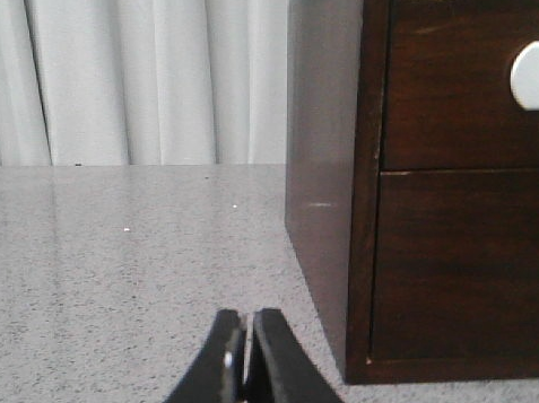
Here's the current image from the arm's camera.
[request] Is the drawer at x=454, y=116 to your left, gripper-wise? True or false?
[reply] False
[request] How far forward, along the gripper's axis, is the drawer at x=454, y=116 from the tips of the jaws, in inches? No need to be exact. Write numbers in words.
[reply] Six inches
